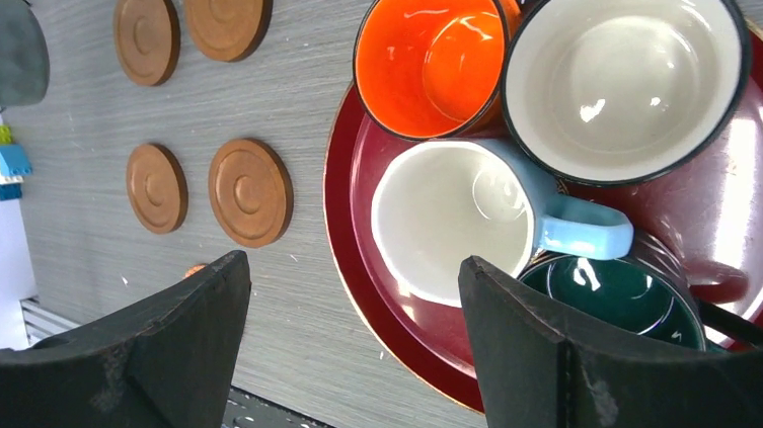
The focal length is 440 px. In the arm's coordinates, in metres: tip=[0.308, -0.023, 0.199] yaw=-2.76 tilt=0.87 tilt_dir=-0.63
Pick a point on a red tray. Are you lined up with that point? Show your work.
Red tray: pixel (715, 208)
Going straight down, the gripper lands at: (491, 199)
Gap right in the image ≈ 0.122 m
Gap up in the image ≈ 0.003 m
Image right, in the arm's axes = (cos(yaw), sin(yaw)) = (cos(-2.76), sin(-2.76)) = (-0.928, -0.372)
Image up, in the arm's axes = (-sin(yaw), cos(yaw)) = (0.372, -0.928)
Move = gap right × image right + gap up × image up = 0.122 × (-0.928, -0.372) + 0.003 × (0.372, -0.928) = (-0.112, -0.048) m
New position = tip + move = (0.308, -0.023) + (-0.112, -0.048) = (0.196, -0.071) m
Distance to move = √((-0.112)² + (-0.048)²) = 0.122 m
Lined up (within 0.02 m)? 0.122 ≥ 0.02, so no
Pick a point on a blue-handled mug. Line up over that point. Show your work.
Blue-handled mug: pixel (467, 199)
Going straight down, the gripper lands at: (491, 199)
Gap right in the image ≈ -0.011 m
Gap up in the image ≈ 0.001 m
Image right, in the arm's axes = (cos(yaw), sin(yaw)) = (cos(-2.76), sin(-2.76)) = (-0.928, -0.372)
Image up, in the arm's axes = (-sin(yaw), cos(yaw)) = (0.372, -0.928)
Move = gap right × image right + gap up × image up = -0.011 × (-0.928, -0.372) + 0.001 × (0.372, -0.928) = (0.011, 0.003) m
New position = tip + move = (0.308, -0.023) + (0.011, 0.003) = (0.319, -0.020) m
Distance to move = √(0.011² + 0.003²) = 0.011 m
Lined up to begin with (within 0.02 m)? 0.011 < 0.02, so yes
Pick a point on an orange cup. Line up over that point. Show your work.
Orange cup: pixel (435, 31)
Going straight down, the gripper lands at: (491, 199)
Gap right in the image ≈ -0.041 m
Gap up in the image ≈ 0.110 m
Image right, in the arm's axes = (cos(yaw), sin(yaw)) = (cos(-2.76), sin(-2.76)) = (-0.928, -0.372)
Image up, in the arm's axes = (-sin(yaw), cos(yaw)) = (0.372, -0.928)
Move = gap right × image right + gap up × image up = -0.041 × (-0.928, -0.372) + 0.110 × (0.372, -0.928) = (0.079, -0.087) m
New position = tip + move = (0.308, -0.023) + (0.079, -0.087) = (0.387, -0.110) m
Distance to move = √(0.079² + (-0.087)²) = 0.118 m
Lined up to begin with (within 0.02 m)? 0.118 ≥ 0.02, so no
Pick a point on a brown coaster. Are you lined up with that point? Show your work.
Brown coaster: pixel (249, 184)
Going straight down, the gripper lands at: (491, 199)
Gap right in the image ≈ -0.243 m
Gap up in the image ≈ -0.007 m, after correcting for the viewing angle (in raw pixels, the point is above the landing spot)
Image right, in the arm's axes = (cos(yaw), sin(yaw)) = (cos(-2.76), sin(-2.76)) = (-0.928, -0.372)
Image up, in the arm's axes = (-sin(yaw), cos(yaw)) = (0.372, -0.928)
Move = gap right × image right + gap up × image up = -0.243 × (-0.928, -0.372) + (-0.007) × (0.372, -0.928) = (0.223, 0.097) m
New position = tip + move = (0.308, -0.023) + (0.223, 0.097) = (0.531, 0.074) m
Distance to move = √(0.223² + 0.097²) = 0.243 m
Lined up (within 0.02 m)? 0.243 ≥ 0.02, so no
